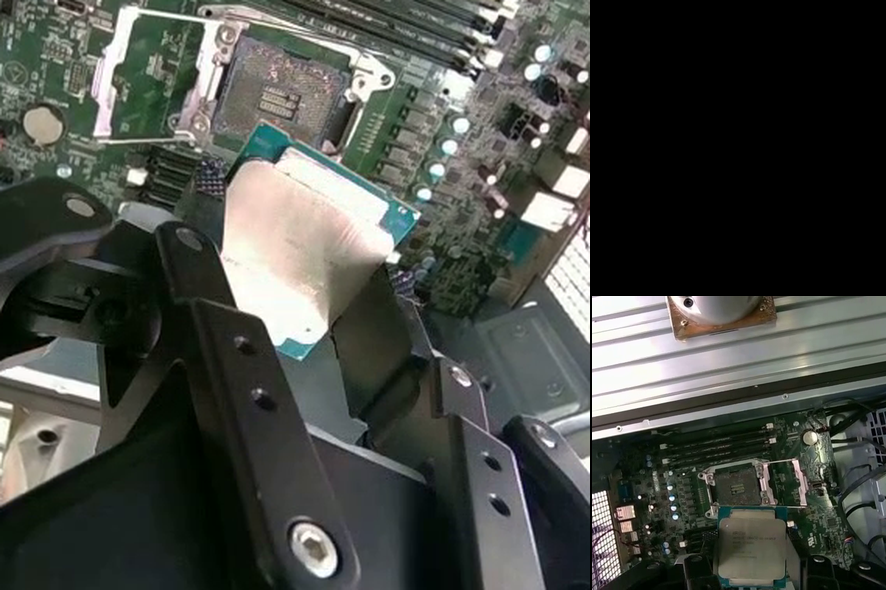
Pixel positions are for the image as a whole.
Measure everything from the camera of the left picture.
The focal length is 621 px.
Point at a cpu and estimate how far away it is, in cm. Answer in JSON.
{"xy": [298, 248], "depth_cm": 14.7}
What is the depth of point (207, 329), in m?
0.086
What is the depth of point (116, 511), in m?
0.063
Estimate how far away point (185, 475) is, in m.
0.071
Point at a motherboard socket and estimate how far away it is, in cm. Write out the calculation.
Pixel: (285, 83)
Edge pixels: (222, 84), (328, 126)
Size in pixels = √((328 - 222)² + (126 - 84)²) = 114 px
Physical size ≈ 5.8 cm
Distance from the camera = focal length · physical size / size in pixels = 621 · 5.8 / 114 = 31.6 cm
